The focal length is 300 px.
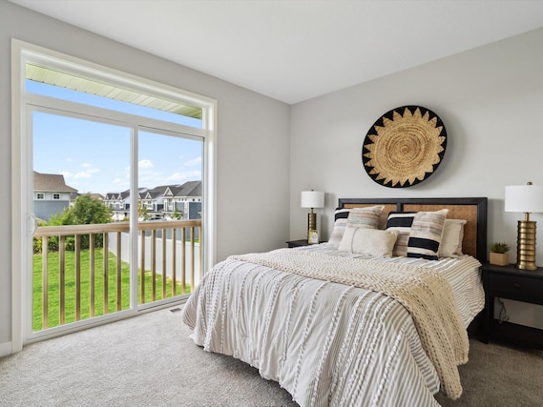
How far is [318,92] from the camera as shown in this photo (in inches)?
162

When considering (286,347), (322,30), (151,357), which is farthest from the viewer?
(322,30)

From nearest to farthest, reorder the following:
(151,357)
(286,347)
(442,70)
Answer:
(286,347), (151,357), (442,70)

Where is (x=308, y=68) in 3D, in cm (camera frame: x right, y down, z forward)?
(42, -152, 338)

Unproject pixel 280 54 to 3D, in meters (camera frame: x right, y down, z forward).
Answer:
(0.09, -1.52, 3.08)

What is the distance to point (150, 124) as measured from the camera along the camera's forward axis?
318 cm

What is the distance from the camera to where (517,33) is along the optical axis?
2685 millimetres

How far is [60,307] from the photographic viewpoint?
2.75 m

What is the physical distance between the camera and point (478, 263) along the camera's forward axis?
264cm

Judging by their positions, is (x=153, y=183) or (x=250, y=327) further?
(x=153, y=183)

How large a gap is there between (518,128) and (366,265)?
6.43 feet

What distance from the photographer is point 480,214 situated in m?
2.83

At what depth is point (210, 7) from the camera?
91.9 inches

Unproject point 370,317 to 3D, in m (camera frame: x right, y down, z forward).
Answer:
(0.48, 0.55, 1.46)

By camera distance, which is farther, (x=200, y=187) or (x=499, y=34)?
(x=200, y=187)

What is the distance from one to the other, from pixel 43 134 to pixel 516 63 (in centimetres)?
421

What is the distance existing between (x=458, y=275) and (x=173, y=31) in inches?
121

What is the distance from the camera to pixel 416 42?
282 cm

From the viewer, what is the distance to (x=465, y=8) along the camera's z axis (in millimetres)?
2328

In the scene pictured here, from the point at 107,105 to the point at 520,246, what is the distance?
3.89 metres

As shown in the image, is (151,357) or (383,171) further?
(383,171)

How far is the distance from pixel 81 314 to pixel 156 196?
1.33 meters

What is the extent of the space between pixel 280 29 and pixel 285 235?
282 cm
